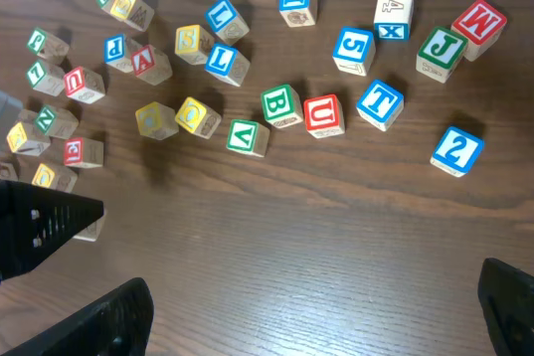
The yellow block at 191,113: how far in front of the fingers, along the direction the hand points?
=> 0.257 metres
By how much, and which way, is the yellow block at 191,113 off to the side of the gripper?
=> 0.118 metres left
